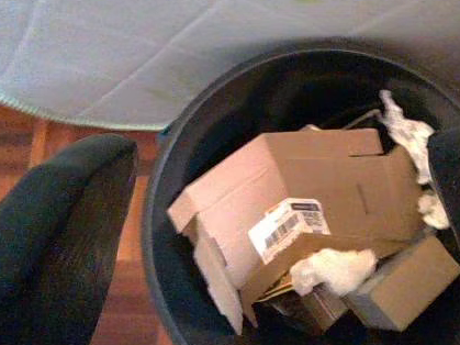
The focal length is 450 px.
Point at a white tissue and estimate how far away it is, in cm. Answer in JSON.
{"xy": [339, 269], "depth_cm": 46.2}
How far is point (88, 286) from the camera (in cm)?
7.5
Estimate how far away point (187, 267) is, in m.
0.393
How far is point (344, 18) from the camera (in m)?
0.328
